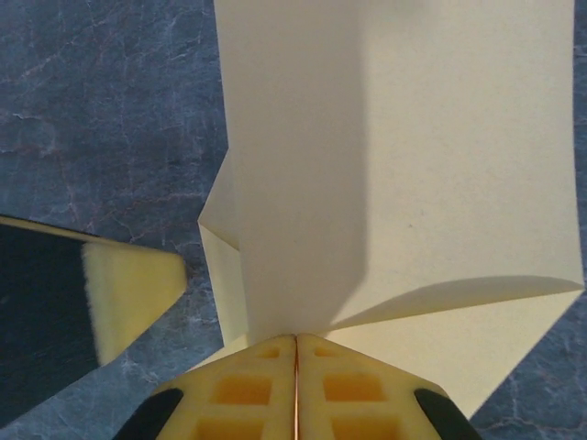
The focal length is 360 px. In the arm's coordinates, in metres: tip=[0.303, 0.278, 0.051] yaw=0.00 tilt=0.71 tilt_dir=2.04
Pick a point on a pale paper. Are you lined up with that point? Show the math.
Pale paper: at (400, 128)
Spot straight below the gripper: (333, 333)
Gap right in the image ≈ 0.026 m
Gap up in the image ≈ 0.068 m
Image right, in the arm's axes = (cos(yaw), sin(yaw)) = (cos(0.00), sin(0.00)) = (1.000, 0.000)
Image up, in the arm's axes = (-sin(yaw), cos(yaw)) = (0.000, 1.000)
Move = gap right × image right + gap up × image up = 0.026 × (1.000, 0.000) + 0.068 × (0.000, 1.000) = (0.026, 0.068) m
Target = tip + move = (0.303, 0.278) + (0.026, 0.068) = (0.329, 0.346) m
Distance to move = √(0.026² + 0.068²) = 0.073 m
Lined up (within 0.02 m)? 0.073 ≥ 0.02, so no
